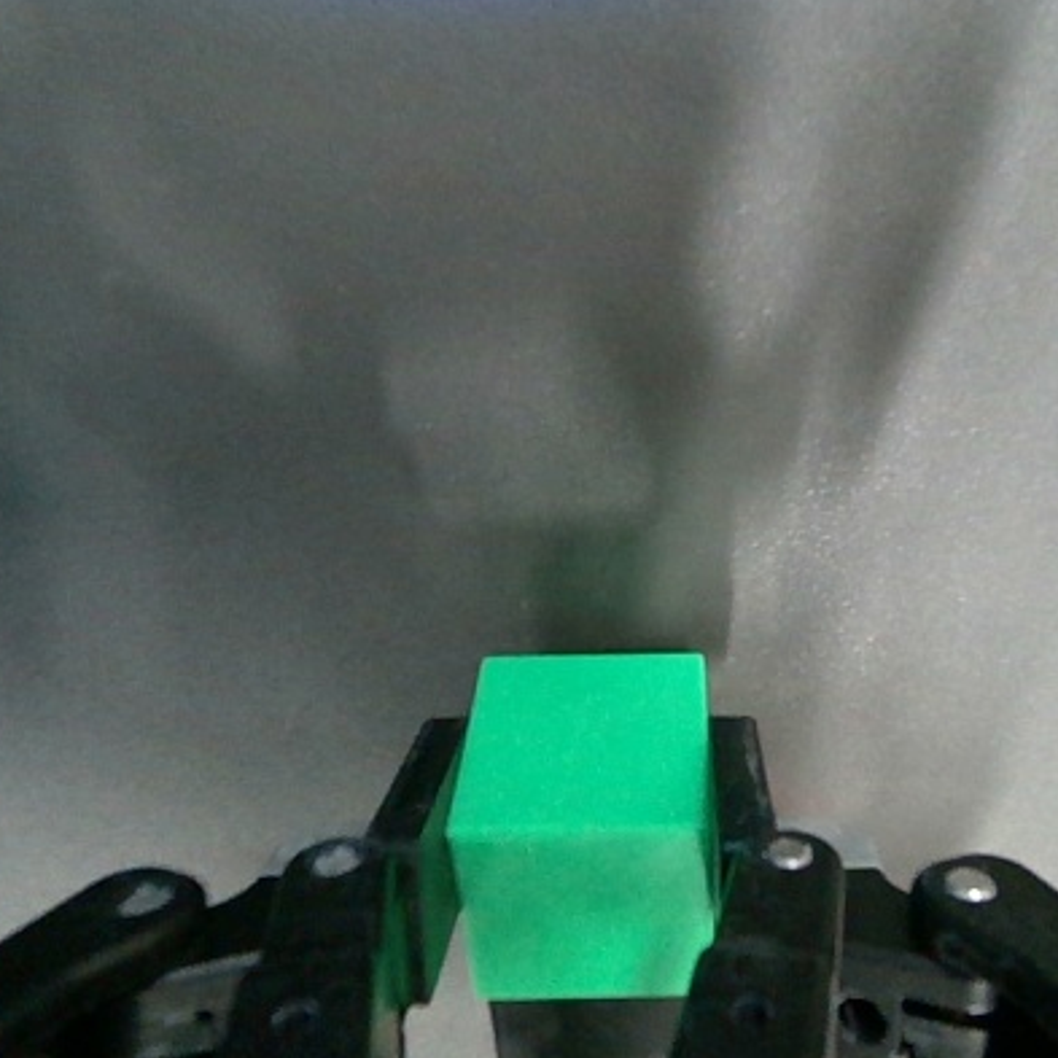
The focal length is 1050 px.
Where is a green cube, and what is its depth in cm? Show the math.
Location: (580, 833)
Edges: (577, 658), (585, 997)
Size in pixels = sqrt((585 - 577)^2 + (997 - 658)^2) = 339 px
Actual size: about 4.7 cm
Depth = focal length * actual size / size in pixels = 1050 * 4.7 / 339 = 14.6 cm
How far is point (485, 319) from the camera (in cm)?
14.2
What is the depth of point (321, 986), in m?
0.089
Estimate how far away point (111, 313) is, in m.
0.142
